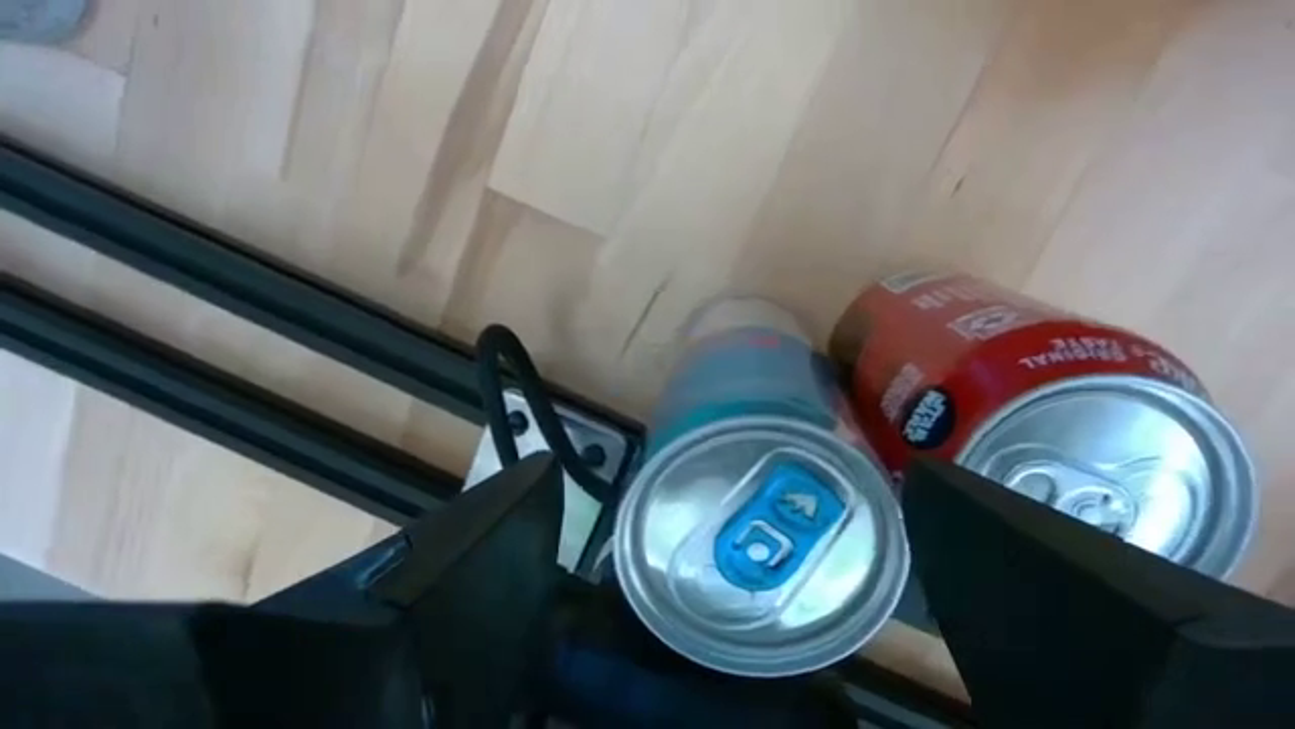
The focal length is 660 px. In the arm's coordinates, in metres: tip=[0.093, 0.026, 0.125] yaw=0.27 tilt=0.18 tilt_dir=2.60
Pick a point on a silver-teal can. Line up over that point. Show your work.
Silver-teal can: pixel (759, 529)
Where the gripper would land: (715, 470)
Gap right in the picture ≈ 0.008 m
Gap up in the picture ≈ -0.012 m
Picture right, in the arm's axes = (cos(yaw), sin(yaw)) = (cos(0.27), sin(0.27)) = (0.964, 0.267)
Picture up, in the arm's axes = (-sin(yaw), cos(yaw)) = (-0.267, 0.964)
Move = gap right * picture right + gap up * picture up = 0.008 * (0.964, 0.267) + (-0.012) * (-0.267, 0.964) = (0.011, -0.009) m
New position = tip + move = (0.093, 0.026) + (0.011, -0.009) = (0.104, 0.017) m
Distance to move = sqrt(0.011^2 + (-0.009)^2) = 0.014 m
Lined up to begin with (within 0.02 m)? 0.014 < 0.02, so yes
